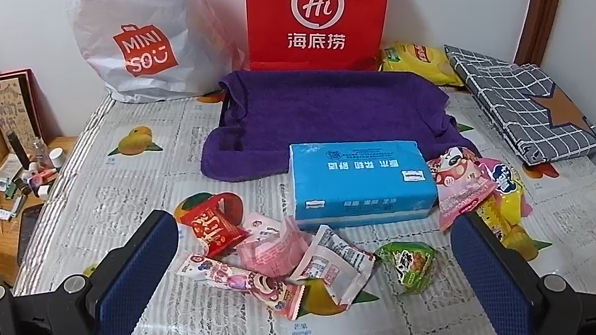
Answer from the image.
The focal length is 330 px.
If a horizontal line sweeps down the photo from its top edge, which would it touch first, the small pink packet located at (274, 246) or the blue tissue pack? the blue tissue pack
Suppose the robot wants the white plastic bag located at (147, 29) dead centre in its view. Should it rotate the camera right or left? left
